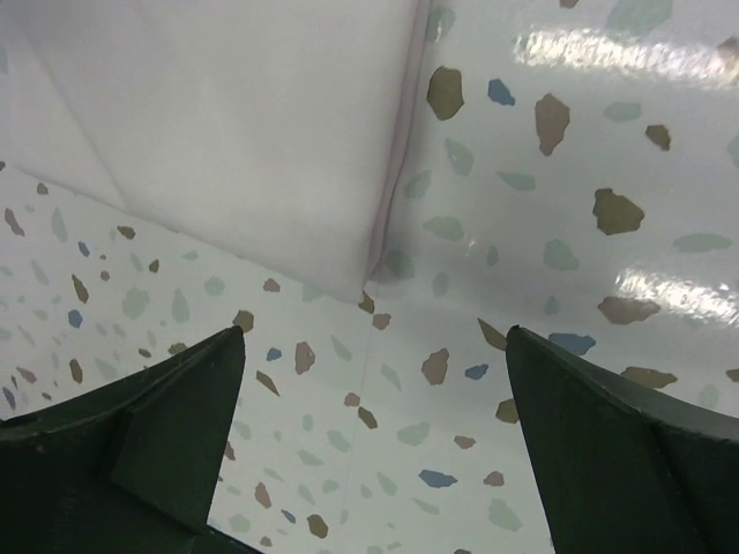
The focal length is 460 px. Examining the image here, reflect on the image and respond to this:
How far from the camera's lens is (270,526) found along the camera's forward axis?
30.0cm

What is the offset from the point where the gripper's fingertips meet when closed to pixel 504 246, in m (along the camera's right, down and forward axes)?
(0.052, -0.033, 0.035)

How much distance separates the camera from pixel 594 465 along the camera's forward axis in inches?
3.52

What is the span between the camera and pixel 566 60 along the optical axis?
0.508ft

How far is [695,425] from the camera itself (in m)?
0.069

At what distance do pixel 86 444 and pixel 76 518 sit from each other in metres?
0.011

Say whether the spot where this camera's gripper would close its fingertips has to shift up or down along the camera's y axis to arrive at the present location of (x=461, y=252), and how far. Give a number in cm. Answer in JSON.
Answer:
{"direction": "up", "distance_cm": 3.1}

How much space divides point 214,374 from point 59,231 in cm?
22.7

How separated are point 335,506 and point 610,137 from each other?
241 millimetres

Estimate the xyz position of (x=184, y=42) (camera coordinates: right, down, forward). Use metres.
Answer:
(-0.089, -0.110, 0.204)

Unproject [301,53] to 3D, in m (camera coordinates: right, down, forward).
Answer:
(-0.032, -0.096, 0.187)

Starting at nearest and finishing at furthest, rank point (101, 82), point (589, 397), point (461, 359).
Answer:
point (589, 397) < point (461, 359) < point (101, 82)

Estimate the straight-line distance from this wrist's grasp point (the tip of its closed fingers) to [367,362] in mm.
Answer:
81

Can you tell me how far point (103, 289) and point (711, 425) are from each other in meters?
0.309

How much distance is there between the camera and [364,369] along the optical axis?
22.9 centimetres

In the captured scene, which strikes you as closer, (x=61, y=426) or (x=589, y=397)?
(x=61, y=426)

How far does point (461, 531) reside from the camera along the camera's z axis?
242mm

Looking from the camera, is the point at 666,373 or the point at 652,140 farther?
the point at 666,373

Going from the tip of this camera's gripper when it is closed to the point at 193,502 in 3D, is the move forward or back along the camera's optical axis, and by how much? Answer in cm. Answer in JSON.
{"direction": "back", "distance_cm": 4.1}

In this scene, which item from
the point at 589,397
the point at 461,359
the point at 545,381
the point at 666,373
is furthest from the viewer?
the point at 461,359

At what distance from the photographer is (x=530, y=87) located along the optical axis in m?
0.162

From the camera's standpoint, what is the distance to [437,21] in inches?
6.52

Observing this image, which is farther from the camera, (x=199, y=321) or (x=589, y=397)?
(x=199, y=321)

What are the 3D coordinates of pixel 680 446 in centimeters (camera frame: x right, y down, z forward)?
(4.3, 2.3, 6.4)

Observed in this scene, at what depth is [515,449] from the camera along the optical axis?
0.700 ft

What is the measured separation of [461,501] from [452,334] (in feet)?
0.315
